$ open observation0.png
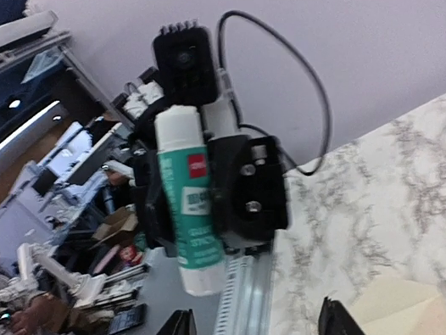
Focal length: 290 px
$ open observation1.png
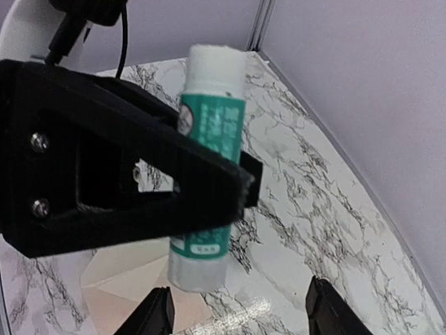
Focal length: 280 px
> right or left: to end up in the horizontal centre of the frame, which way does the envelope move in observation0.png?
left
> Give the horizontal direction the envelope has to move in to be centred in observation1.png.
right
